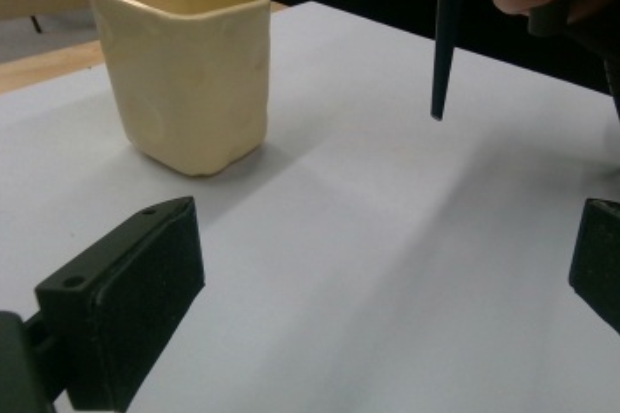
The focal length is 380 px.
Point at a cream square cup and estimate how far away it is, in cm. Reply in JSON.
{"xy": [183, 44], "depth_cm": 20.4}
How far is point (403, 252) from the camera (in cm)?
25.0
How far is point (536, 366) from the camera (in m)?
0.203
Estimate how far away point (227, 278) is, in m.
0.215
